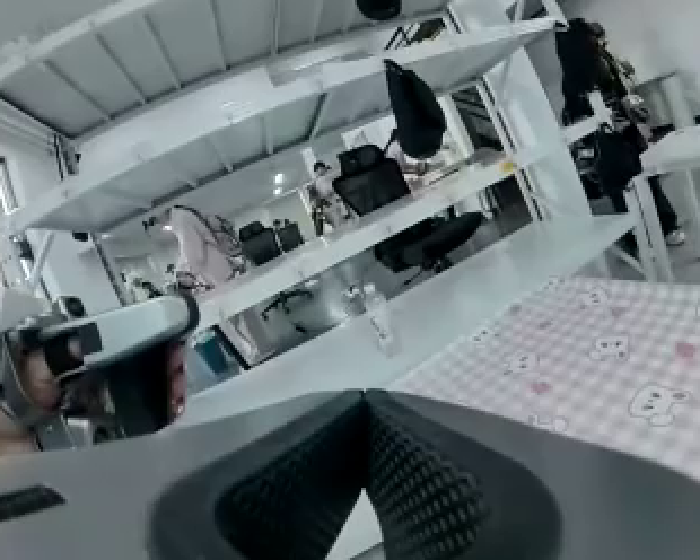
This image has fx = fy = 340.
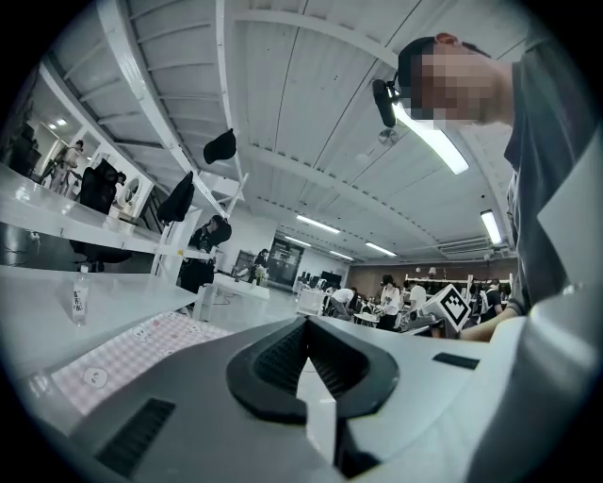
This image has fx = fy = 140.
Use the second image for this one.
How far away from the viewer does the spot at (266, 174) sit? 280.9 cm
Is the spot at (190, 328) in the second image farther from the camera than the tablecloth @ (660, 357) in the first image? yes
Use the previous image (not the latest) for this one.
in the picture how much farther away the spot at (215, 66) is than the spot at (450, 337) 24.8 cm
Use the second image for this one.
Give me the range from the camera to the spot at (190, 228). 138.0 cm
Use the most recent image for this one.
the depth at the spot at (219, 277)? 163.2 cm
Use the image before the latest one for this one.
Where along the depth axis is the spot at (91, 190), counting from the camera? 70.3 cm
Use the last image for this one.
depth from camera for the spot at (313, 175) 228.7 cm
